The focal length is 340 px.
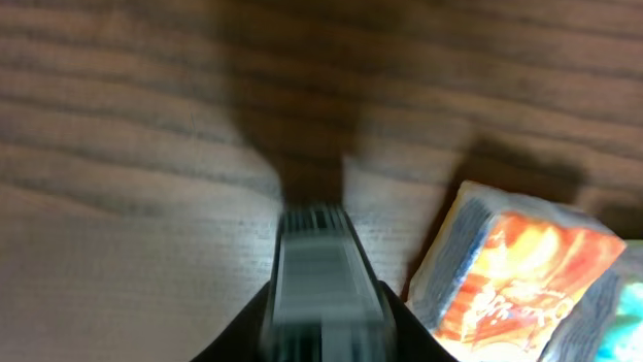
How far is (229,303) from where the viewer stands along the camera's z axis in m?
0.144

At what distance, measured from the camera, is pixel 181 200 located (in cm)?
12.4

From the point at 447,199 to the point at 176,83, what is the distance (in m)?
0.105

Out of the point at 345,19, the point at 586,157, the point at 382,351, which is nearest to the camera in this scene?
the point at 382,351

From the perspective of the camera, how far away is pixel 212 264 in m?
0.136

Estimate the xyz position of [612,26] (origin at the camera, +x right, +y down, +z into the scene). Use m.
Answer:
(0.094, -0.050, 0.107)

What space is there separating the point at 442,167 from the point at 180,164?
9.5 cm

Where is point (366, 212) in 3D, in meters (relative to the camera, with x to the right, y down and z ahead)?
(0.017, 0.012, 0.130)

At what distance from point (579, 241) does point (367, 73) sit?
8.7cm

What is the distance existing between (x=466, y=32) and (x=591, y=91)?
51 millimetres

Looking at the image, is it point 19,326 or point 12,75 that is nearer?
point 12,75

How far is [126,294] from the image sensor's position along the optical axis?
14.0cm

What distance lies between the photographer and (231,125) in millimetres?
114

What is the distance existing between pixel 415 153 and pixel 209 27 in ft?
0.262

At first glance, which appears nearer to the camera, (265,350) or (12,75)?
(265,350)

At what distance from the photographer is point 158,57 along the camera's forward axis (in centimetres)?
10.5

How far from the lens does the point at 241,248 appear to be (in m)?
0.133

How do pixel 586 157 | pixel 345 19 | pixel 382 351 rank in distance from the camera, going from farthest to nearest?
pixel 586 157 > pixel 345 19 > pixel 382 351

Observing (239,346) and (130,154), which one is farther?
(130,154)

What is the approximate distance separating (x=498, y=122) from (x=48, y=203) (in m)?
0.166

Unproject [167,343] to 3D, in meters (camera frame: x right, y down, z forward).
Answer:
(-0.071, 0.075, 0.152)

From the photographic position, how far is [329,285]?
0.249 feet

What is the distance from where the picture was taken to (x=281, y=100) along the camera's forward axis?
11.2cm
